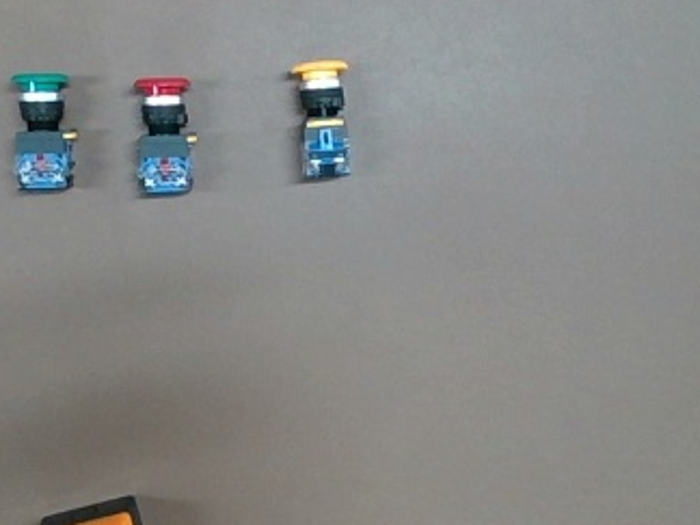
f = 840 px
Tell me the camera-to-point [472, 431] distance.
Around 63.2 centimeters

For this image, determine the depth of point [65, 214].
Around 57.4 centimeters

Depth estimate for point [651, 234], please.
Around 62.7 centimeters

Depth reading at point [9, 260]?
Around 57.3 centimeters

